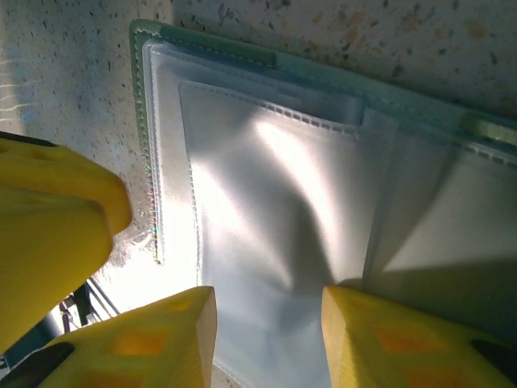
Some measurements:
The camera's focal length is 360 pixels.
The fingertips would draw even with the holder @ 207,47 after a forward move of 0.04 m.
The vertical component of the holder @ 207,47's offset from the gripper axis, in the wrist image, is 0.06 m up.
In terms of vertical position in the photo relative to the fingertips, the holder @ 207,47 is further up.
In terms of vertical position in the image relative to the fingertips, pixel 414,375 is further down.
